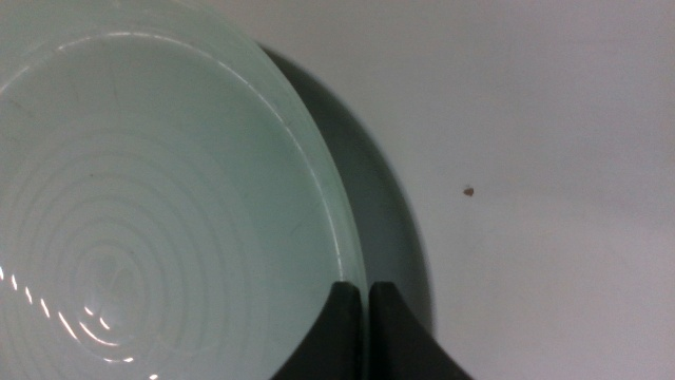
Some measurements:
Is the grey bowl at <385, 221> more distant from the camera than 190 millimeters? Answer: No.
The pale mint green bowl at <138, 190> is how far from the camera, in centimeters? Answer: About 14.5 centimeters.
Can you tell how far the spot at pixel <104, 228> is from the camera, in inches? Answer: About 5.9 inches.
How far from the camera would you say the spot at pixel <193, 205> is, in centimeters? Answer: About 14.1 centimeters.
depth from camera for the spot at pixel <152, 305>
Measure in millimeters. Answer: About 146 millimeters.
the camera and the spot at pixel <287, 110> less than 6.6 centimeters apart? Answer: No.
